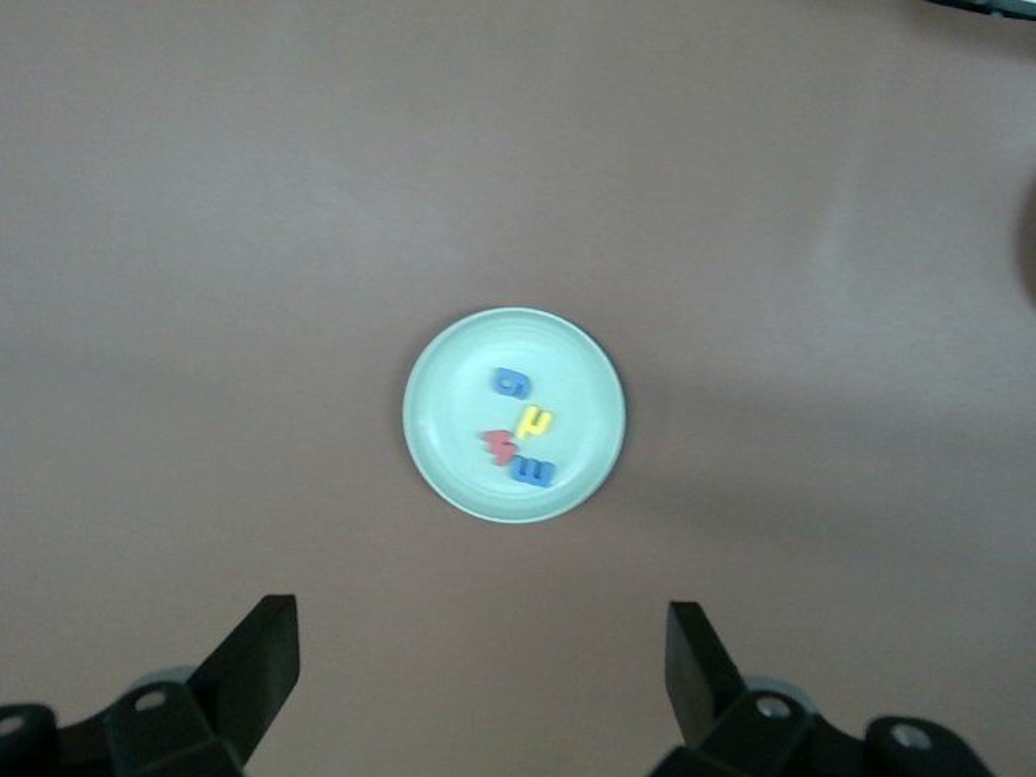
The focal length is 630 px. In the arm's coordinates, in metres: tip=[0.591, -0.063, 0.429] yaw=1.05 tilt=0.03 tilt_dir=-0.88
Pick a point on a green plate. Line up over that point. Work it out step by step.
Green plate: pixel (462, 397)
Going straight down, the gripper lands at: (517, 409)
Offset right in the image: about -0.052 m
Offset up in the image: about 0.012 m
Image right, in the arm's axes = (cos(yaw), sin(yaw)) = (cos(1.05), sin(1.05)) = (0.498, 0.867)
Image up, in the arm's axes = (-sin(yaw), cos(yaw)) = (-0.867, 0.498)
Move = offset right * image right + offset up * image up = -0.052 * (0.498, 0.867) + 0.012 * (-0.867, 0.498) = (-0.036, -0.039) m
Goal = tip + move = (0.591, -0.063) + (-0.036, -0.039) = (0.555, -0.102) m
Distance to move = sqrt((-0.036)^2 + (-0.039)^2) = 0.053 m
Lined up to begin with (within 0.02 m)? 0.053 >= 0.02, so no
